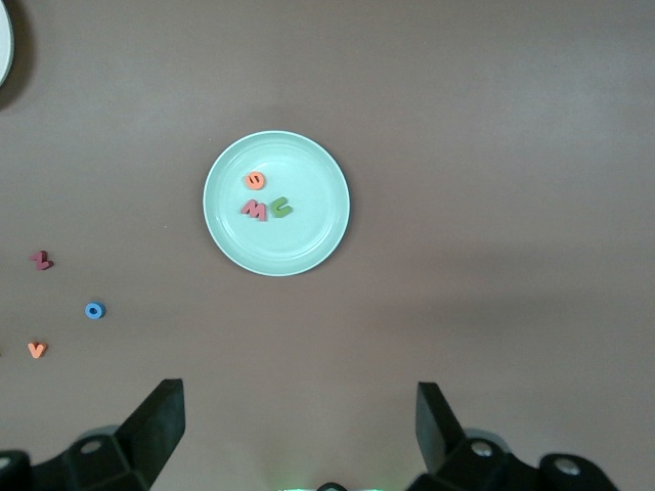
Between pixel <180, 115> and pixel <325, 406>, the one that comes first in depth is pixel <180, 115>.
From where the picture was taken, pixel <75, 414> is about 63.2cm away.
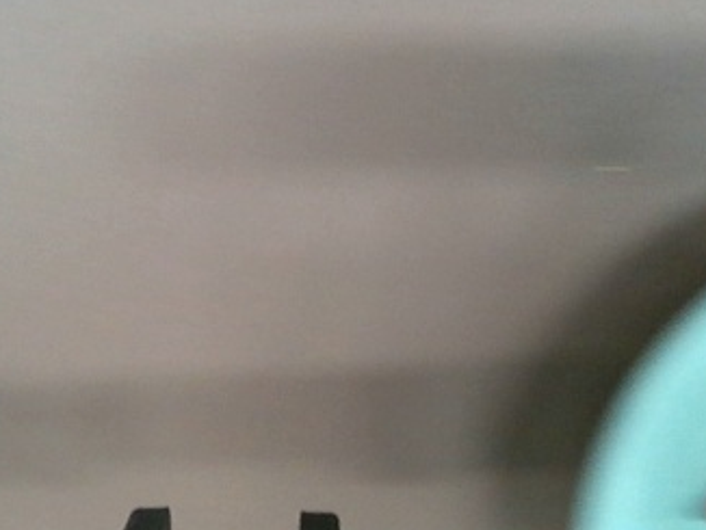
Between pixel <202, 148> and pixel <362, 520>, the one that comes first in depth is pixel <202, 148>.
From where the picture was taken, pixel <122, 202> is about 21.5cm away.
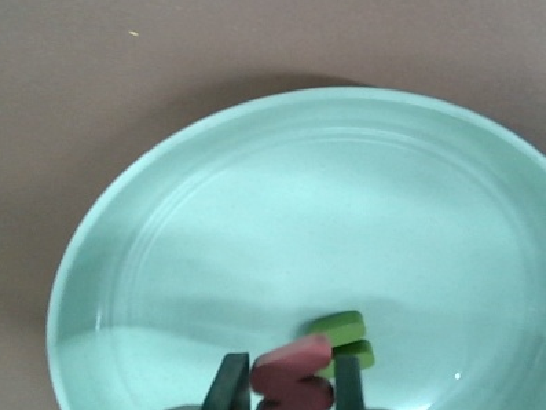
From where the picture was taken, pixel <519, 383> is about 20.7cm away.
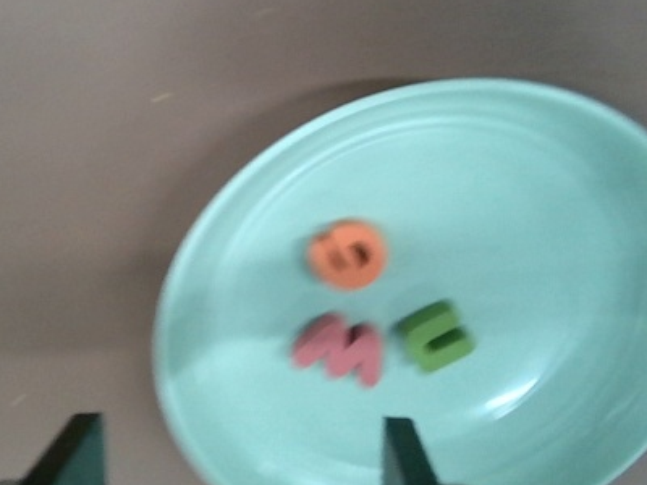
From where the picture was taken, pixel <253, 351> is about 24.1cm away.
